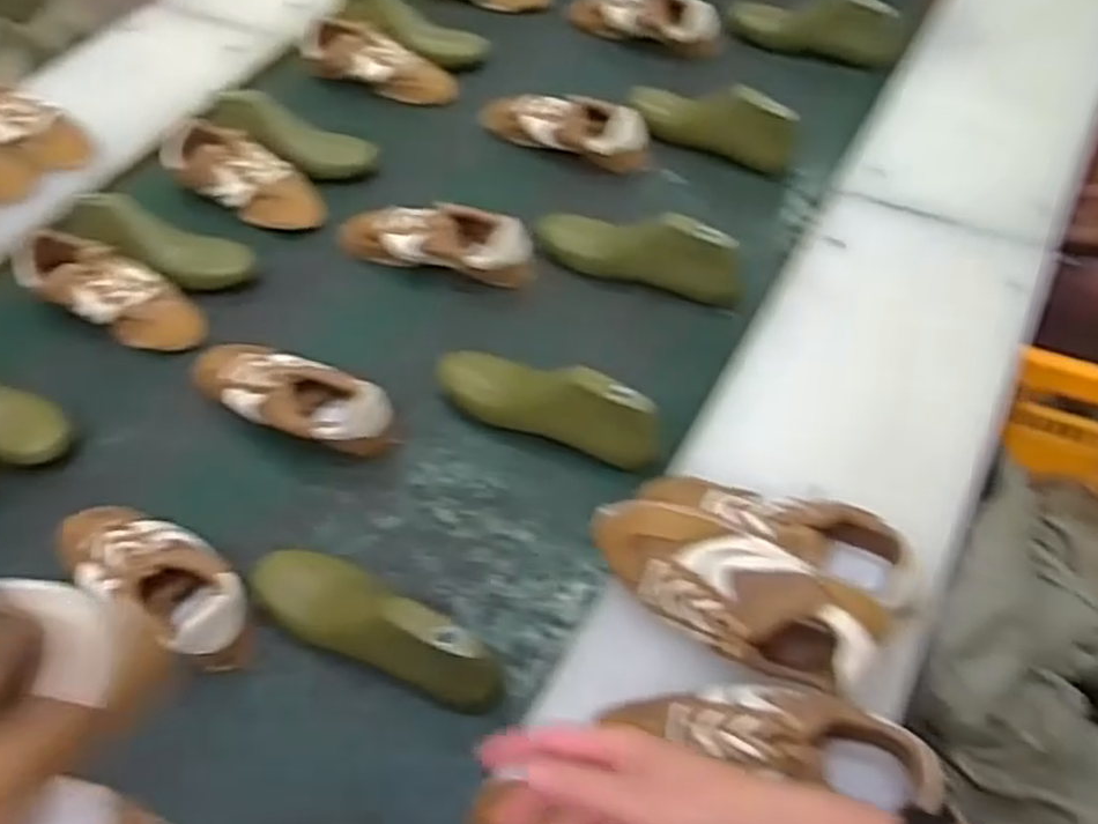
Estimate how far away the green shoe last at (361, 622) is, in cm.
75.0
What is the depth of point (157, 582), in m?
0.753
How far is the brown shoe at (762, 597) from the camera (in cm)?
69.8
